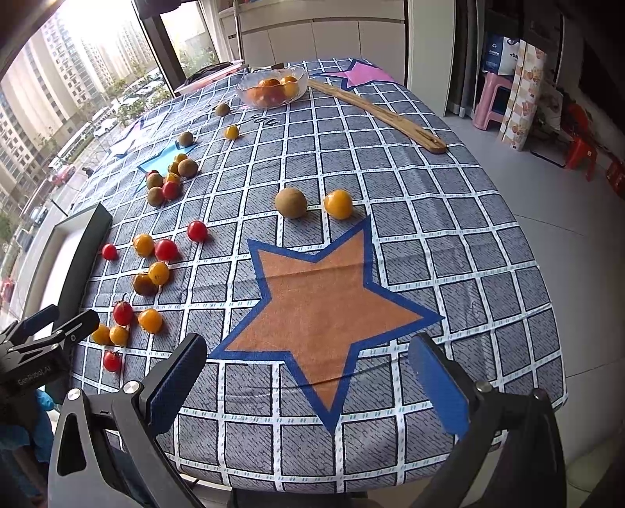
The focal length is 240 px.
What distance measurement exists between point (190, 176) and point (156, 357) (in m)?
0.23

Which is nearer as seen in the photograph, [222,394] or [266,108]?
[222,394]

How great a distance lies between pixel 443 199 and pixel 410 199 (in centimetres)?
3.5

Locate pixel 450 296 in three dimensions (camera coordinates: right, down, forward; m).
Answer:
(0.106, 0.021, 0.153)

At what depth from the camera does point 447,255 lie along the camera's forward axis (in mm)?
169

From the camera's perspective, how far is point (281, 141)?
277mm

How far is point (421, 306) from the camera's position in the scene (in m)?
0.15

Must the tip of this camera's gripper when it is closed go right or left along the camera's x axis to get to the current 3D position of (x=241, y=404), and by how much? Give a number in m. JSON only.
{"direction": "left", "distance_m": 0.045}

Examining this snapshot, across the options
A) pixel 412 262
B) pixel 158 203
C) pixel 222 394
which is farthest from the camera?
pixel 158 203

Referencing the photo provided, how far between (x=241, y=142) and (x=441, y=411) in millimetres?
351

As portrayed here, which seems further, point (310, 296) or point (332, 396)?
point (310, 296)

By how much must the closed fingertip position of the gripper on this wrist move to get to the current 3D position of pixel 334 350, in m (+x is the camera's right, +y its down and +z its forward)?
(0.018, 0.019, 0.023)

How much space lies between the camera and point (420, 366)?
9.1 cm

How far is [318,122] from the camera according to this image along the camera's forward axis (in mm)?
290

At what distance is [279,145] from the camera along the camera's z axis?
274mm

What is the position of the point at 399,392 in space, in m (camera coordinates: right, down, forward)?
(0.060, 0.081, 0.131)

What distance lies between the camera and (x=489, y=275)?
0.500ft

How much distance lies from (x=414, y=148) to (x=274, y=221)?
0.19 meters

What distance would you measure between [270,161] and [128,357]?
0.844 feet

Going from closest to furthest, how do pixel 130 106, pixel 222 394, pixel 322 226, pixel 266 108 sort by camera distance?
1. pixel 222 394
2. pixel 322 226
3. pixel 266 108
4. pixel 130 106

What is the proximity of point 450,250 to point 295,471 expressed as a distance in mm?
199

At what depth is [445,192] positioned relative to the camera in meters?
0.20

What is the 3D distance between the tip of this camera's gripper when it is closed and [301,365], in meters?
0.04

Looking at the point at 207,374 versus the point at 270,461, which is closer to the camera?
the point at 270,461

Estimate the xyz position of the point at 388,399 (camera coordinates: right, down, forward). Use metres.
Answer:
(0.052, 0.084, 0.131)

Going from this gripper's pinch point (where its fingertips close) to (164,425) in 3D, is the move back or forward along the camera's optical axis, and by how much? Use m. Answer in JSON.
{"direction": "back", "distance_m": 0.069}

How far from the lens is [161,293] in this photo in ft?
0.64
